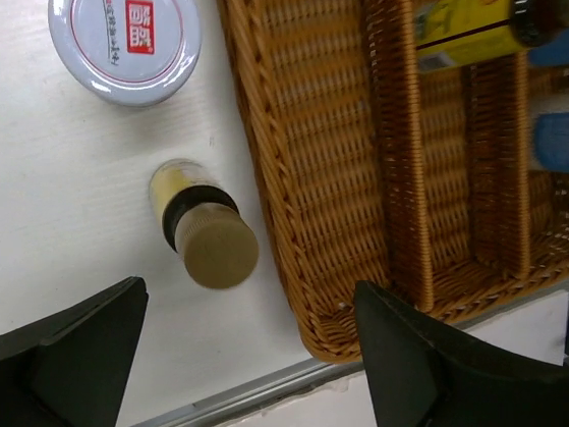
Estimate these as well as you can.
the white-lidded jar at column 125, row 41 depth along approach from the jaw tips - 88 millimeters
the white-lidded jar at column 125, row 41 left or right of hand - left
